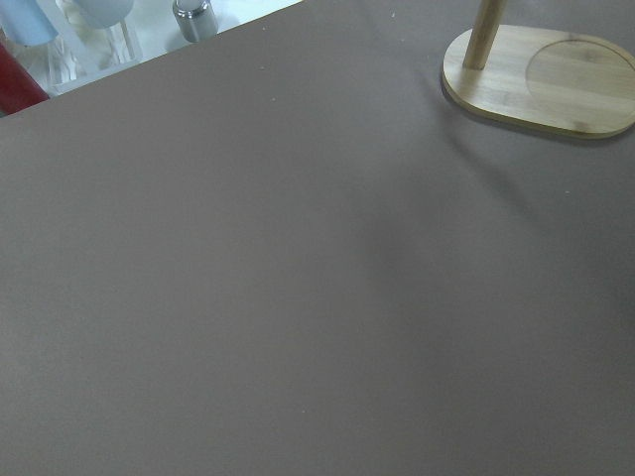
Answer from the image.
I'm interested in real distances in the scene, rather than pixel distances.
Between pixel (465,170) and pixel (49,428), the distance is 0.461 m.
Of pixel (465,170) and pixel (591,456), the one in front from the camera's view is pixel (591,456).
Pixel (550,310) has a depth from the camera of 0.414 m.
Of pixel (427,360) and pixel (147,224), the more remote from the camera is pixel (147,224).
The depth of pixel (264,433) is 0.390 m.
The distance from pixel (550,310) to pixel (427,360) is 0.121 m.
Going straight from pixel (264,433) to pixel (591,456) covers 0.265 m.
